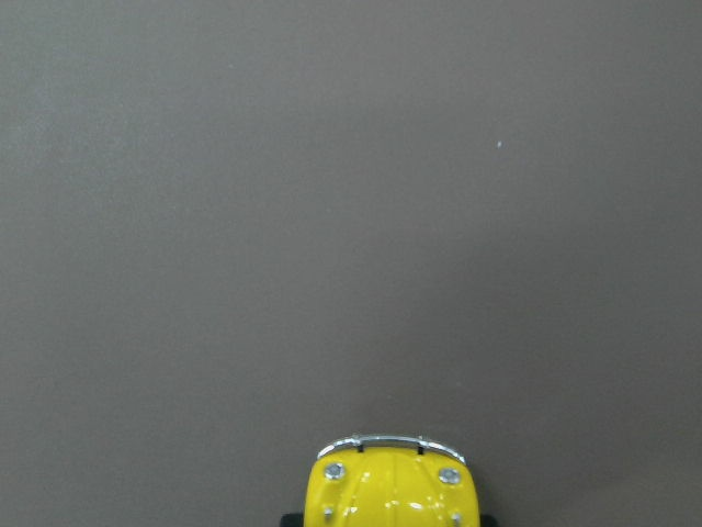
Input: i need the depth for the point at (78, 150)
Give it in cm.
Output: The point at (78, 150) sits about 19 cm away.
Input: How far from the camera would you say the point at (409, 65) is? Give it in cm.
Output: The depth is 19 cm.
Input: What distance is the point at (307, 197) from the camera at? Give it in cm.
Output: Estimated at 18 cm.
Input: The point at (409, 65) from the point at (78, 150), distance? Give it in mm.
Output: Estimated: 125 mm.
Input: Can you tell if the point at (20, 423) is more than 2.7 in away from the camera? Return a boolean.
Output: True
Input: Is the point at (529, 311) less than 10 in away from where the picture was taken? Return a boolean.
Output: True
